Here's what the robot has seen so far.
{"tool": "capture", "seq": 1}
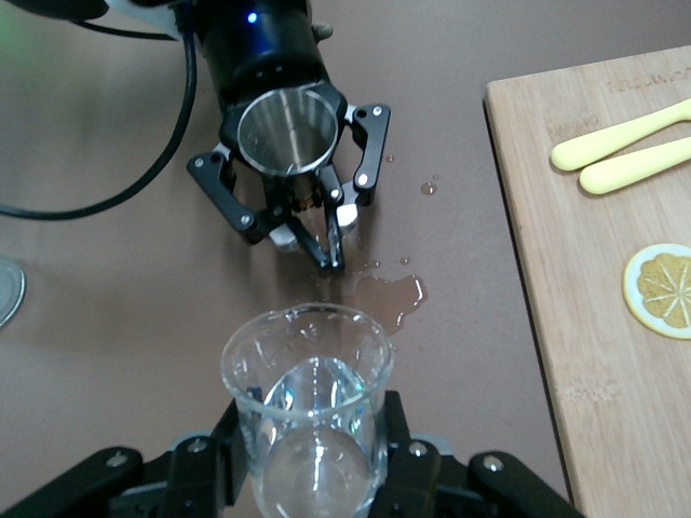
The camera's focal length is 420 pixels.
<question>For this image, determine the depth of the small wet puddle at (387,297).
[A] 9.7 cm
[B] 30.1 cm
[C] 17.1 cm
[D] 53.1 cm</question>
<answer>B</answer>
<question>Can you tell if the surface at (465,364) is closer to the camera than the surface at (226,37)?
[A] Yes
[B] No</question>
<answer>B</answer>
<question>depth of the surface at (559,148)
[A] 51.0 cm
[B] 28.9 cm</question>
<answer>B</answer>
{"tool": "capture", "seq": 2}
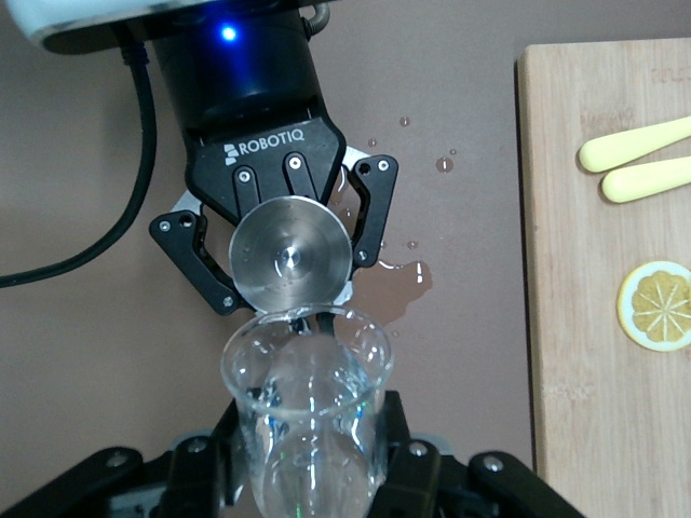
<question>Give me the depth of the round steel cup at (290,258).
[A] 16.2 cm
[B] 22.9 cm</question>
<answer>A</answer>
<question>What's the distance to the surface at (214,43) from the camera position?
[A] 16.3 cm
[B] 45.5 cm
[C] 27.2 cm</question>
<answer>A</answer>
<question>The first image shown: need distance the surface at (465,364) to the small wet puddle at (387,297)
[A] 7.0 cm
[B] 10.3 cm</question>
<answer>A</answer>
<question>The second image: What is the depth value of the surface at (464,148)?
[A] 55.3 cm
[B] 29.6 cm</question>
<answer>B</answer>
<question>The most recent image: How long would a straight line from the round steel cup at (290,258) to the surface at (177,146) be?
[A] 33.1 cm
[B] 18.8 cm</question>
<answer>B</answer>
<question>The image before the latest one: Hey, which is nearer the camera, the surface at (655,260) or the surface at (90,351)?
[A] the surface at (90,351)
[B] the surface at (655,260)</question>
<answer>B</answer>
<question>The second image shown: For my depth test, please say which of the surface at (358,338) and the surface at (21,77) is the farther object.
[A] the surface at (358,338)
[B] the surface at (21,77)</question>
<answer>B</answer>
